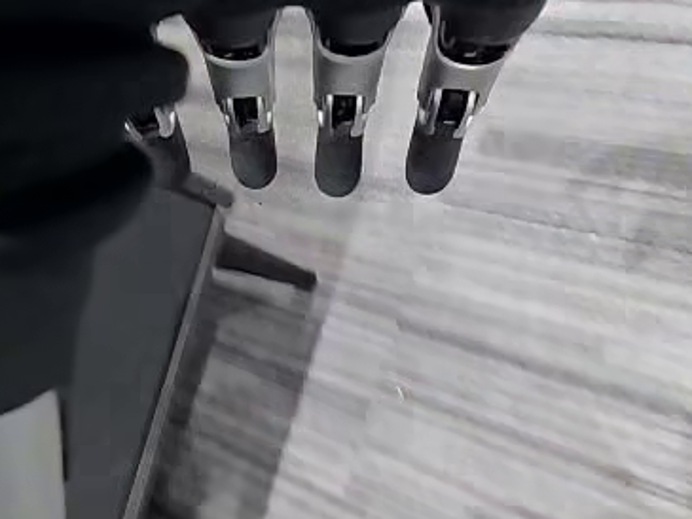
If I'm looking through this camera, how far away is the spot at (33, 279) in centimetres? Looks like 6.2 centimetres.
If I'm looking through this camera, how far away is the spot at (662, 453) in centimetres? Looks like 53.6 centimetres.
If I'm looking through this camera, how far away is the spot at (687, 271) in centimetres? Looks like 56.3 centimetres.
